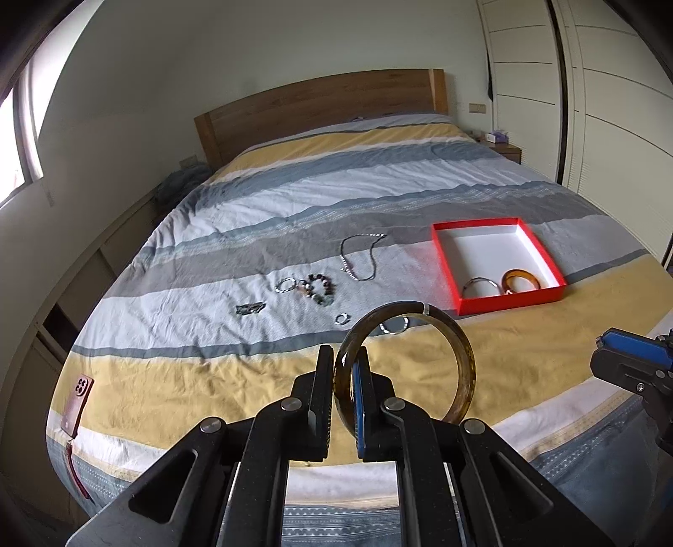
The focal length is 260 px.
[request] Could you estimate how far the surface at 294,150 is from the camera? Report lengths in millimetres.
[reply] 1302
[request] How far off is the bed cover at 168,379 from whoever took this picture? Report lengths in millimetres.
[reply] 337
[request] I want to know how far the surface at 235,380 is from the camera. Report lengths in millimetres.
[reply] 336
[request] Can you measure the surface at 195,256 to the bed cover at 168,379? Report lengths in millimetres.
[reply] 406
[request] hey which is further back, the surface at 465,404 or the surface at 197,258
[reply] surface at 197,258
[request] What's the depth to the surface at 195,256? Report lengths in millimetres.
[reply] 641
